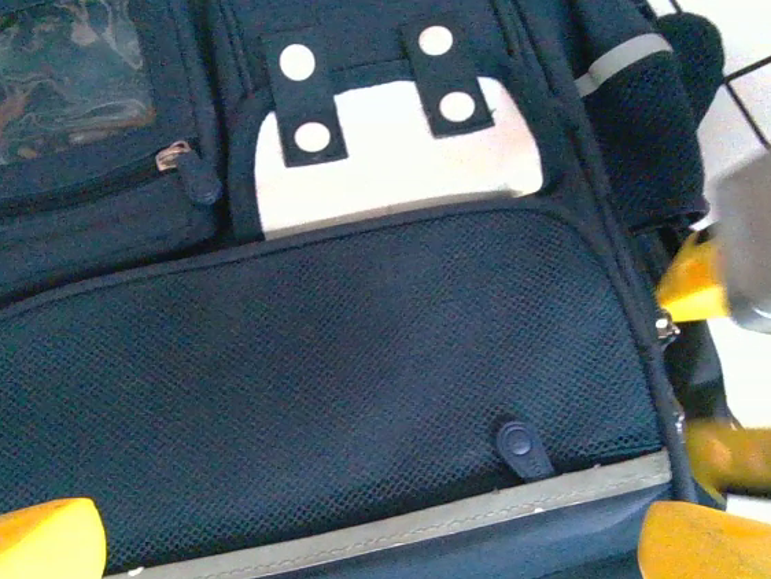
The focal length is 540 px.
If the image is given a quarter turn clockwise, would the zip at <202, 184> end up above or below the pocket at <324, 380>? above
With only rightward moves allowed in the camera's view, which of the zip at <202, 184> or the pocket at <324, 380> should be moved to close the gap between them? the zip
